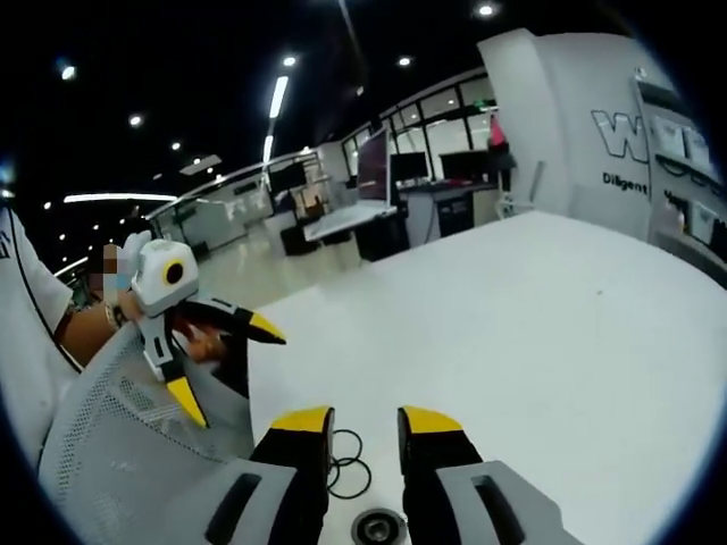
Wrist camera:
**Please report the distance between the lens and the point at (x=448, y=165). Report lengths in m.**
Estimated at 2.959 m.

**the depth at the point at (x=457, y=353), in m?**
0.287 m.

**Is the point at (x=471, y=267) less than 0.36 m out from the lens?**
no

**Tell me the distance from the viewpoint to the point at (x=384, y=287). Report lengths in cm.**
The depth is 49.4 cm.

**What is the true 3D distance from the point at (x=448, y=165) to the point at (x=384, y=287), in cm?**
That's roughly 323.5 cm.

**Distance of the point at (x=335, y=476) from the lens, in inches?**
About 6.8 in.

